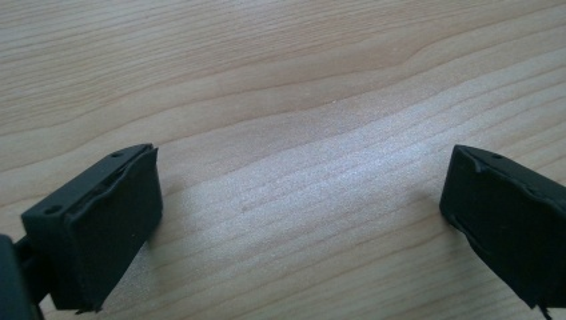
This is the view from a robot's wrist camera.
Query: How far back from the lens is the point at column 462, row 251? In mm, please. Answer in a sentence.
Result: The point at column 462, row 251 sits about 92 mm away.
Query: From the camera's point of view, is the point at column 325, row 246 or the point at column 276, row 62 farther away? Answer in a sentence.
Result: The point at column 276, row 62 is further.
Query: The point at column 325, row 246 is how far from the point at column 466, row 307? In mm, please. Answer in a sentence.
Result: They're about 45 mm apart.
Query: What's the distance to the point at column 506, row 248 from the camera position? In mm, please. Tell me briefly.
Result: 65 mm, roughly.
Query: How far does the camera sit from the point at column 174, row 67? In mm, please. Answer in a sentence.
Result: It's roughly 118 mm from the lens.
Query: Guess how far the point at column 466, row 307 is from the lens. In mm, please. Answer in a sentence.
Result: It's roughly 86 mm from the lens.
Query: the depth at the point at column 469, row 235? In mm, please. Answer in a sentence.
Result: Its depth is about 77 mm.
